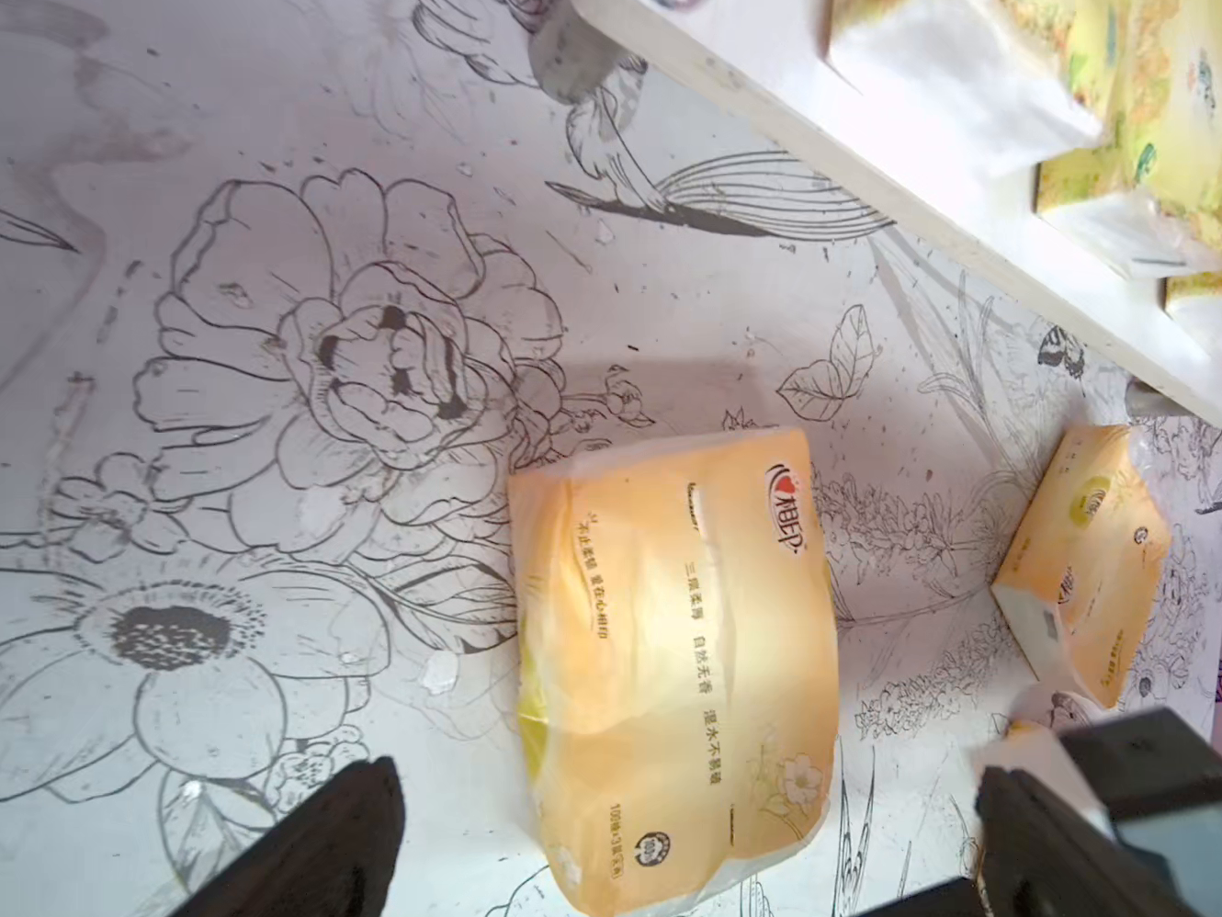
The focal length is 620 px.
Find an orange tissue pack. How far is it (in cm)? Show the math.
Position in the image: (668, 655)
Endpoints: (518, 706), (837, 661)
Size in the image = sqrt((837 - 518)^2 + (706 - 661)^2) = 322 px
Actual size ≈ 10.0 cm
Depth = focal length * actual size / size in the image = 620 * 10.0 / 322 = 19.3 cm
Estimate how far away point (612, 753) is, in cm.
17.0
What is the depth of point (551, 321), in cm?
20.2
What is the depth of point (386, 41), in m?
0.174
